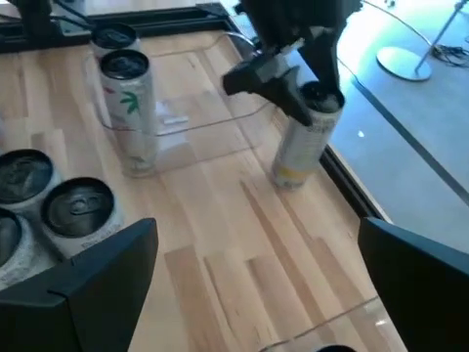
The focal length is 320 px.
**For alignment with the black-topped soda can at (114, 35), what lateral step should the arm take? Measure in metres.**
0.152 meters to the left

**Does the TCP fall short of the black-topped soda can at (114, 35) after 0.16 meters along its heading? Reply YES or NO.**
YES

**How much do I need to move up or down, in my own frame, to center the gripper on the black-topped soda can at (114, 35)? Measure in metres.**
0.080 meters up

